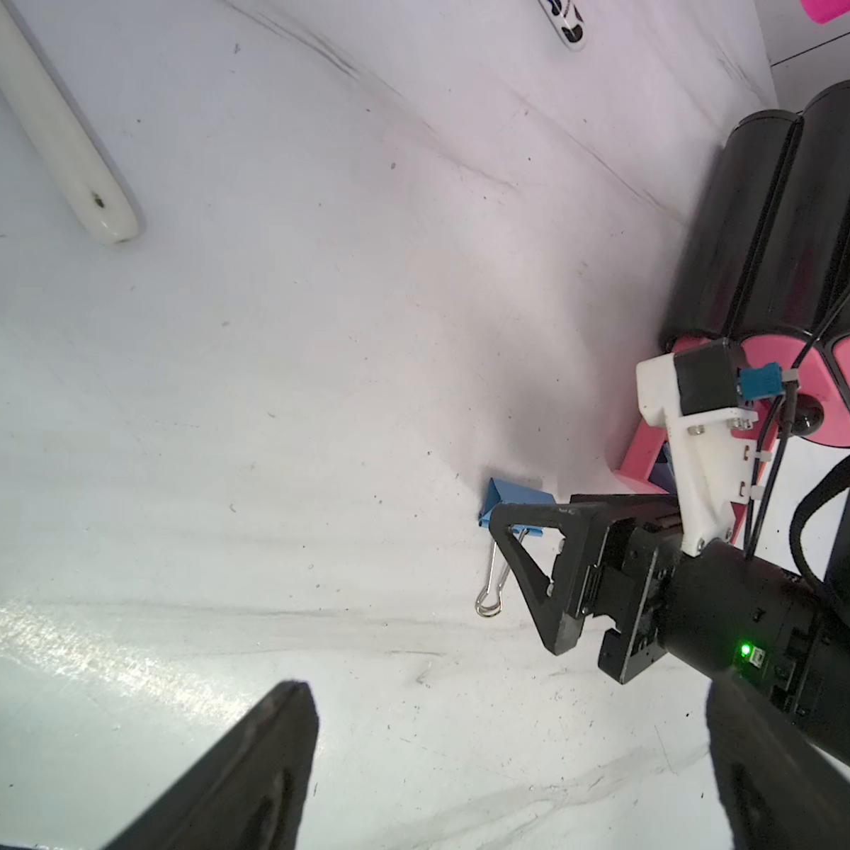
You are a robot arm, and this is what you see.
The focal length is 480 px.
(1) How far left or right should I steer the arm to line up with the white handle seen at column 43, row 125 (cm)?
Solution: left: 14.9 cm
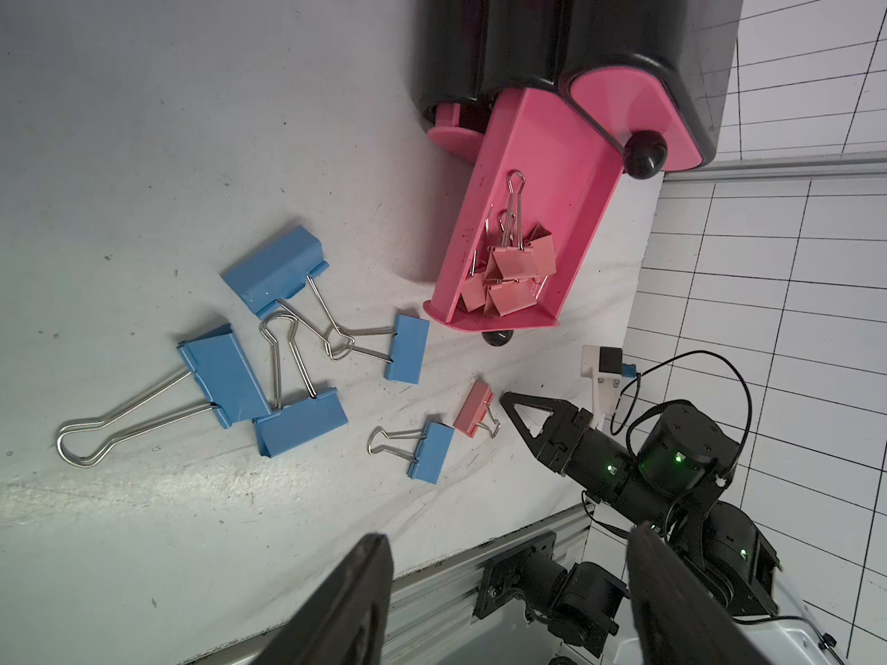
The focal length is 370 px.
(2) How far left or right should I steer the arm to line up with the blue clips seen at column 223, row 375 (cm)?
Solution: left: 14.9 cm
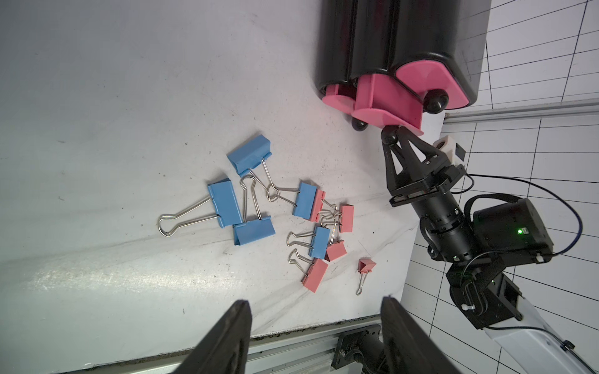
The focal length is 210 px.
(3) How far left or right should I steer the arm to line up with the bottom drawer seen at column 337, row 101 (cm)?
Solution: right: 4.6 cm
